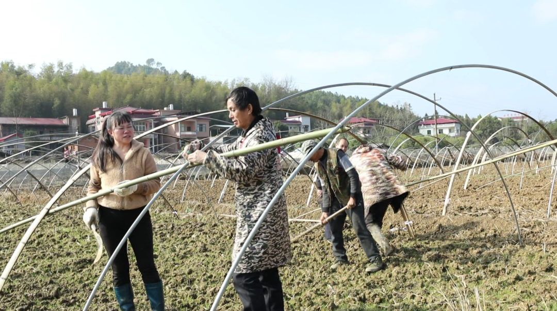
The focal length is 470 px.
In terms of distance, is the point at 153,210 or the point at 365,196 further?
the point at 153,210

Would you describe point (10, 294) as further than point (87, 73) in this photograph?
No

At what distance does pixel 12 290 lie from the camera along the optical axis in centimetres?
427

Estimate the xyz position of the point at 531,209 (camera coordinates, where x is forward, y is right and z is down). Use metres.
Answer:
(6.96, 3.75, 0.80)

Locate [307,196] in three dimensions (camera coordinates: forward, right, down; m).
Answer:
(11.05, 0.69, 0.96)

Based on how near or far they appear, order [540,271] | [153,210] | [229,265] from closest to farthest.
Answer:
[540,271]
[229,265]
[153,210]

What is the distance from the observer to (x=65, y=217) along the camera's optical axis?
27.1 ft

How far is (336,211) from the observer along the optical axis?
4.77 meters

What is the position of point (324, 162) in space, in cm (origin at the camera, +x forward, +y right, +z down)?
(423, 42, 7)

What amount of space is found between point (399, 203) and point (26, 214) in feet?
23.9

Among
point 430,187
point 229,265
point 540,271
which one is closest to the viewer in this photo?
point 540,271

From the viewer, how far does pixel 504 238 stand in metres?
5.18

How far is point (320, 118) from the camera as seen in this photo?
4074 millimetres

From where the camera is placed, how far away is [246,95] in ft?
8.29

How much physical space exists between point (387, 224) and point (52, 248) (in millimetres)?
4304

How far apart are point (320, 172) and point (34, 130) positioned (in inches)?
1659

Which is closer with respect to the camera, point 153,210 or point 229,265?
point 229,265

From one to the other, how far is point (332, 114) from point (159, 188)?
46.8 meters

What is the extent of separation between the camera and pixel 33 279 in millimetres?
4539

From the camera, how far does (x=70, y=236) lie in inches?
260

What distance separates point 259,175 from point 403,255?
112 inches

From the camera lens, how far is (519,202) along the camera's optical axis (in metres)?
7.61

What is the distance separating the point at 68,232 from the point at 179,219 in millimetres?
1655
